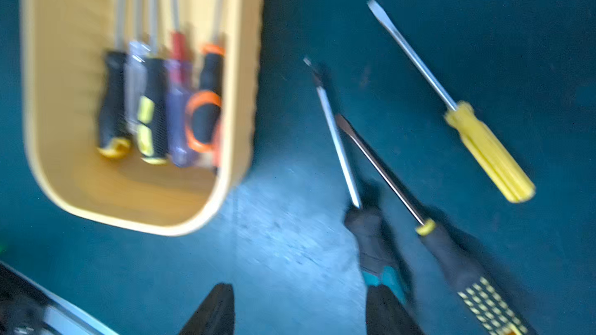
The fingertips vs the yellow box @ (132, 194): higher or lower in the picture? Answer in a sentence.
In the picture, the fingertips appear lower than the yellow box @ (132, 194).

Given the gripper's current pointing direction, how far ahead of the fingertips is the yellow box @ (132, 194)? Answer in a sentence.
Counting only the direction the gripper points, the yellow box @ (132, 194) is ahead of the jaw tips by 12.5cm.

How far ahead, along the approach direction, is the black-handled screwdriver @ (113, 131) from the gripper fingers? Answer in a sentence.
The forward offset of the black-handled screwdriver @ (113, 131) from the gripper's fingertips along the gripper's pointing direction is 15.9cm.

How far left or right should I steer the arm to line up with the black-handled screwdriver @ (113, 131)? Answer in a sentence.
In the left-right direction, the black-handled screwdriver @ (113, 131) is displaced from the claw by 15.8cm to the left.

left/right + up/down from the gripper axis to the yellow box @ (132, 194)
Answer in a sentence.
The alignment correction needed for the yellow box @ (132, 194) in the gripper frame is 13.3cm to the left and 4.8cm down.

